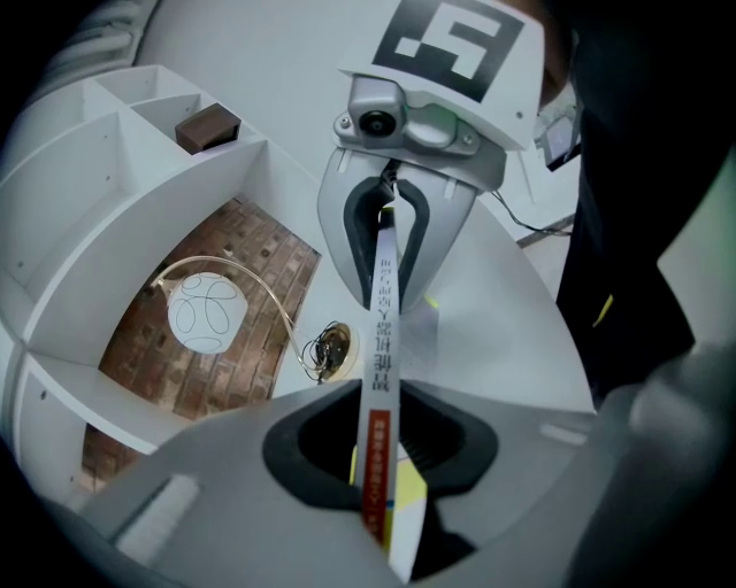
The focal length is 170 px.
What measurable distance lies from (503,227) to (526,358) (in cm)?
25.3

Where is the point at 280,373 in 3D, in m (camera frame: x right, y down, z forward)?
(-0.274, 0.242, 0.456)

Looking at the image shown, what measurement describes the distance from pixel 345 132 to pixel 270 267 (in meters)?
0.62

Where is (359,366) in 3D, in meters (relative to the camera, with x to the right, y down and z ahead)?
(-0.028, 0.163, 0.363)

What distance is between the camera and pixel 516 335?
7.55 inches

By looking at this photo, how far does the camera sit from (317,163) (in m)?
0.46

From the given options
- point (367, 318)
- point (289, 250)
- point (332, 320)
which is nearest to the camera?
point (367, 318)

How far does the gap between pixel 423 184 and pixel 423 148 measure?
0.02 metres

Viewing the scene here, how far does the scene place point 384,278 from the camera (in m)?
0.11

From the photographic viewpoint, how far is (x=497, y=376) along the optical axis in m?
0.18

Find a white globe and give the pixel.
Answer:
[204,311]

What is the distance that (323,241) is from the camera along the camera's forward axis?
2.293 feet

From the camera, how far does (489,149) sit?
8.5 centimetres

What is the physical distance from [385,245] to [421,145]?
0.242ft

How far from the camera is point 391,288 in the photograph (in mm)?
108

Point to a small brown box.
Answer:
(206, 128)

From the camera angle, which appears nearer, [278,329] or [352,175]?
[352,175]

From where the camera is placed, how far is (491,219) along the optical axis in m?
0.32

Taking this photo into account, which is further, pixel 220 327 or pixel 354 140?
pixel 220 327
